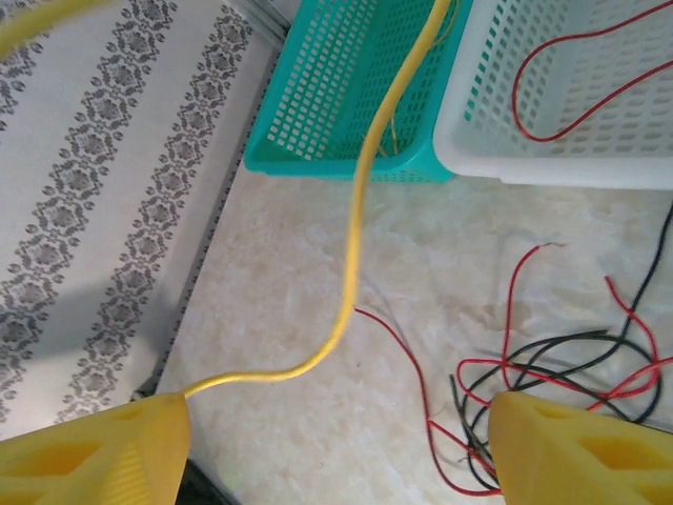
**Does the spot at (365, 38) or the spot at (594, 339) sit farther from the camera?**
The spot at (365, 38)

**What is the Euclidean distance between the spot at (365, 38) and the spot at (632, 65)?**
About 341 mm

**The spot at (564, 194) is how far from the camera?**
About 336 mm

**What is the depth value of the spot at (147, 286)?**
About 716 mm

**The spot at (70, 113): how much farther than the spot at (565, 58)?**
About 247 mm

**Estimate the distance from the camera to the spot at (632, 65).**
About 323 mm

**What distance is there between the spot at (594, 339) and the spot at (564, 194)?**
About 119 mm

